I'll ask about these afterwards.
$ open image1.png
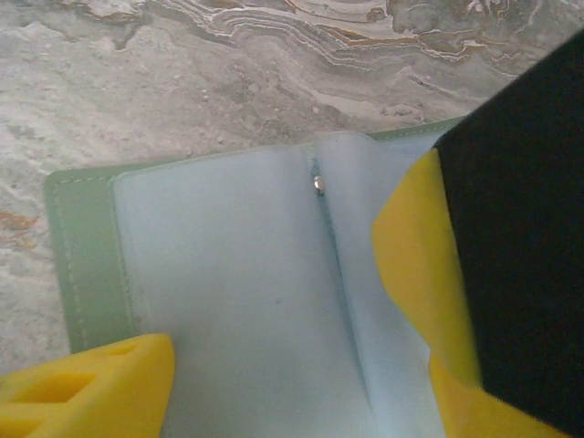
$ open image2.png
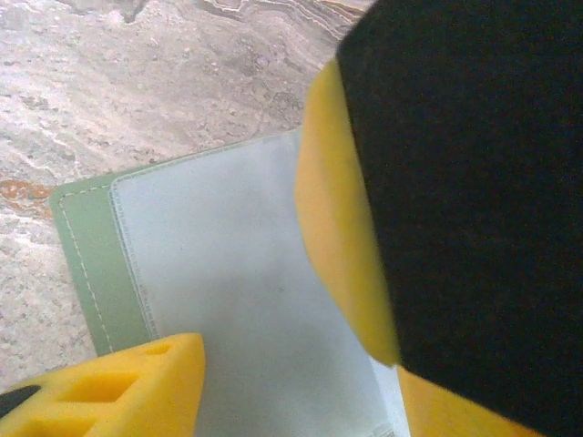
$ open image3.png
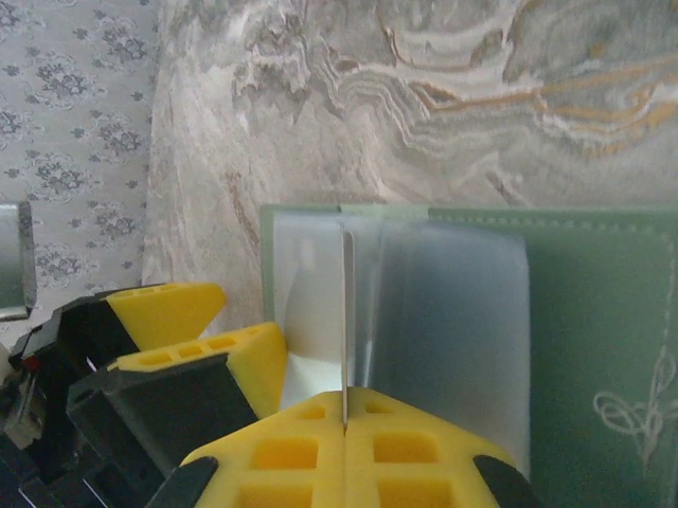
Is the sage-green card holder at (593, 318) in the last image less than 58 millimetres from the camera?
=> no
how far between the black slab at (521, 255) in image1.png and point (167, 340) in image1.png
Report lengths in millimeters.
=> around 81 millimetres
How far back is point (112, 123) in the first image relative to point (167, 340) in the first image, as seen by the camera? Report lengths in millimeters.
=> around 28 millimetres
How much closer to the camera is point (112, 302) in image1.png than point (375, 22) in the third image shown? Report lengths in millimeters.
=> 37 millimetres
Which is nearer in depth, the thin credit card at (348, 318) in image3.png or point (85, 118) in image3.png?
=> the thin credit card at (348, 318) in image3.png
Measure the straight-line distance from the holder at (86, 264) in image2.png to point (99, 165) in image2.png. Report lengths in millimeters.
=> around 31 millimetres
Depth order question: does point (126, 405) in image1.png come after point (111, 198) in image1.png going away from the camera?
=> no
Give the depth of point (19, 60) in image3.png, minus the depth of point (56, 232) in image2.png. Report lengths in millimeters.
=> 363 millimetres
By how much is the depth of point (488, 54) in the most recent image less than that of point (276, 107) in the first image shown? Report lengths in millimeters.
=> 29 millimetres
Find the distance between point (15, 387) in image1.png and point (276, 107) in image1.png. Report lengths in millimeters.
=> around 107 millimetres
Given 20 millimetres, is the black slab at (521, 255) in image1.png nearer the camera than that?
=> no
